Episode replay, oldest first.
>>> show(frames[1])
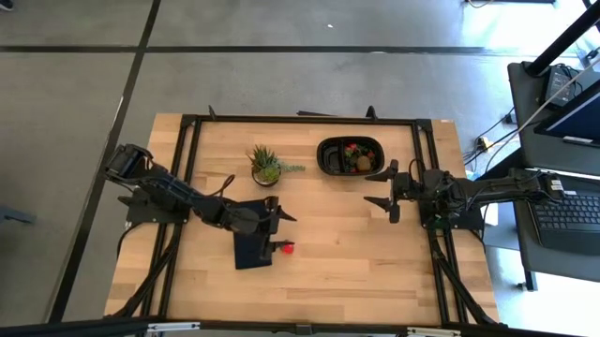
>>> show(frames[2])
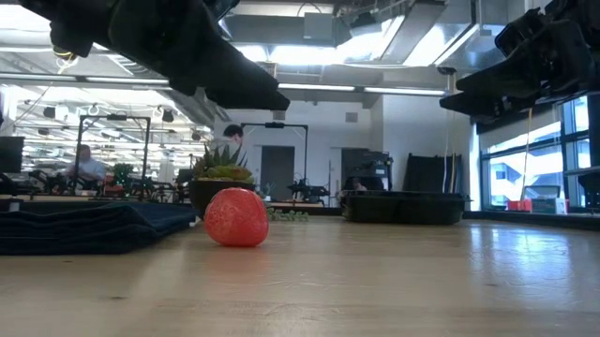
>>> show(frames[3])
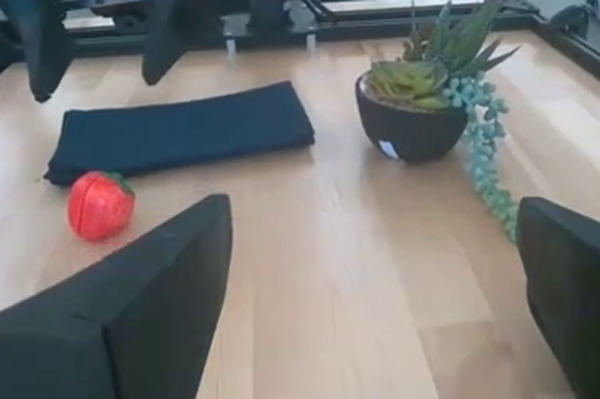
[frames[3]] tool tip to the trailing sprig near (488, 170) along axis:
0.272 m.
